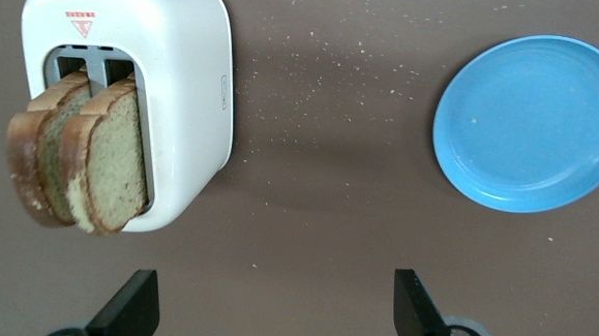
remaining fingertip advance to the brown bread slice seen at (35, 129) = 11.1 cm
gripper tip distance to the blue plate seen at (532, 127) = 38.4 cm
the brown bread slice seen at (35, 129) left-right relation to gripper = left
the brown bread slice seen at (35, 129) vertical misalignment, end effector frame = 5.0 cm up
